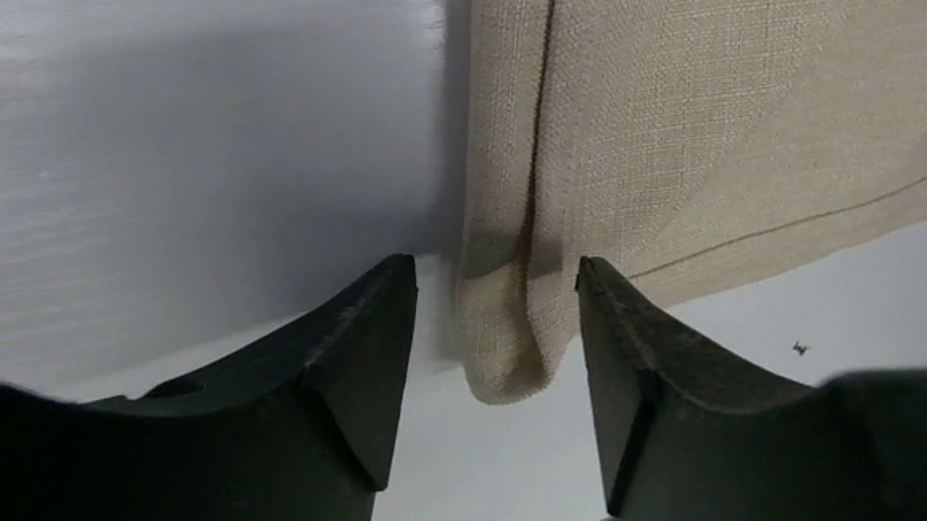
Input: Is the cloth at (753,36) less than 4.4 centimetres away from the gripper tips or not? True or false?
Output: false
